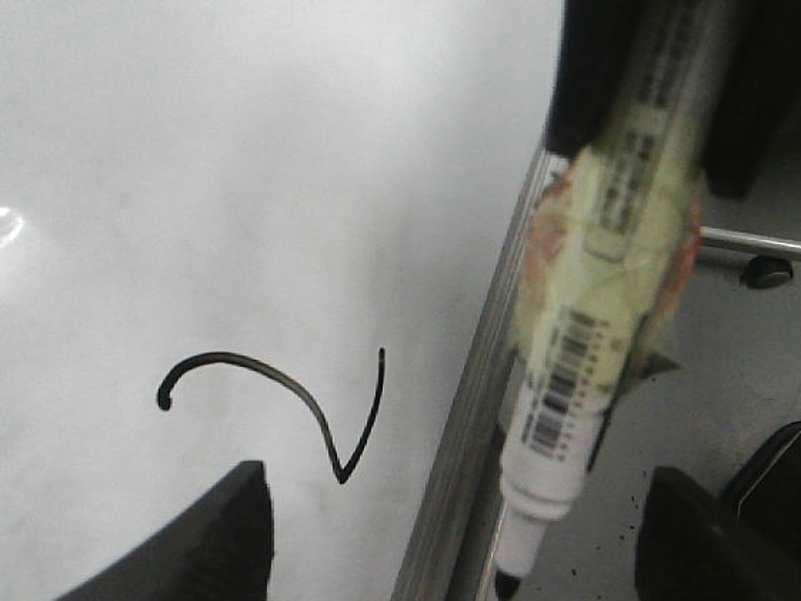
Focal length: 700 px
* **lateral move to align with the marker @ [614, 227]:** 2.2 cm to the right
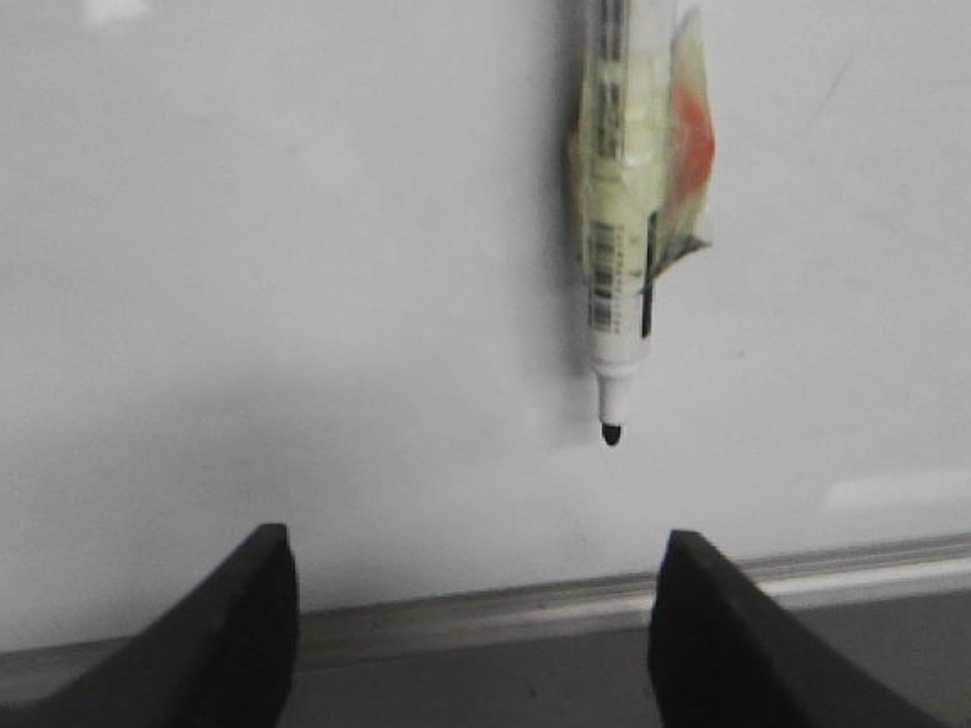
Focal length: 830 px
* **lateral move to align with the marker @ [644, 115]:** 3.1 cm to the right
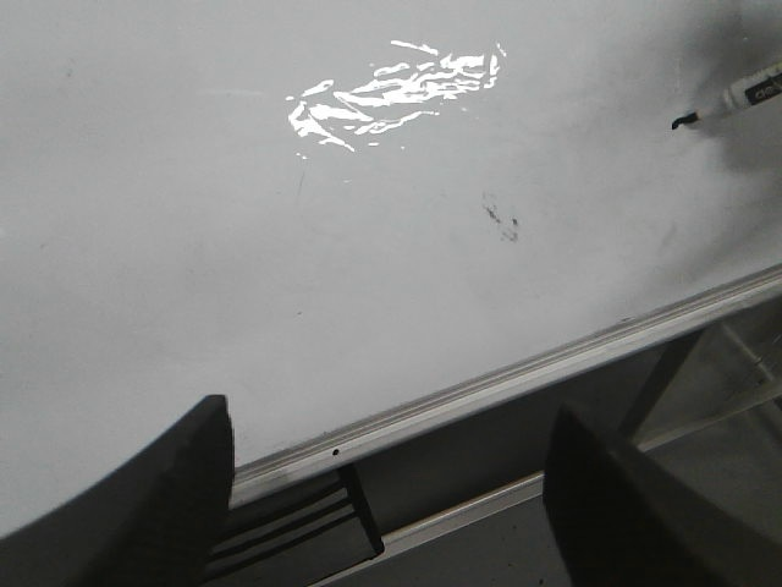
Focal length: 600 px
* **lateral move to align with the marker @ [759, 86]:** 19.1 cm to the right
